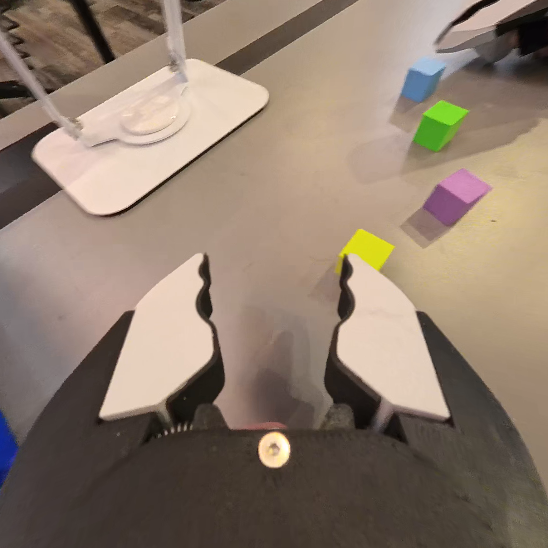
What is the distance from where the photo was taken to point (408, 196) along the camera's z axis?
8.18 inches

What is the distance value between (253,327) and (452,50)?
0.351m

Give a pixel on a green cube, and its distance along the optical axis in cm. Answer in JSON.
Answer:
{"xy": [440, 129], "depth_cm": 21.2}

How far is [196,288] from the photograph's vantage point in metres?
0.099

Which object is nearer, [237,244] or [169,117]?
[237,244]

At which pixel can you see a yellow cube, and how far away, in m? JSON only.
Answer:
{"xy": [370, 249], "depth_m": 0.161}

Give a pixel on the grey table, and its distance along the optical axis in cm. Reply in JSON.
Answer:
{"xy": [268, 202], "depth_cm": 21.8}

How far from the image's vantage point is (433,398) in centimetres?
6.1

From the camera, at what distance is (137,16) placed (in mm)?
2249

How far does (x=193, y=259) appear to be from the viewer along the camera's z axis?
4.65 inches

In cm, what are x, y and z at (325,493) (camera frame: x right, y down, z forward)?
(0.9, 3.8, 4.3)

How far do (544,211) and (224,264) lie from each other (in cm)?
24.7

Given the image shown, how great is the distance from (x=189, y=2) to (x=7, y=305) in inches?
130.47

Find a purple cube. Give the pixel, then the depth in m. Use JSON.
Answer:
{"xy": [454, 201], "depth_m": 0.176}

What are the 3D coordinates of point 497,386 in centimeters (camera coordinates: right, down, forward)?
(12.8, 6.4, 14.3)

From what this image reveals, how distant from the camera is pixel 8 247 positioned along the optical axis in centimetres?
22.1

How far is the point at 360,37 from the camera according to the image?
32.7cm

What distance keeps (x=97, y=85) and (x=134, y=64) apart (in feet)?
0.194

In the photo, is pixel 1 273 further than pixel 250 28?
No

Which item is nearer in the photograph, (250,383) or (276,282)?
(250,383)

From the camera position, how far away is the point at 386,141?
238 mm

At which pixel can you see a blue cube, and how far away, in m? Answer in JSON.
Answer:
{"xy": [422, 78], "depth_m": 0.243}
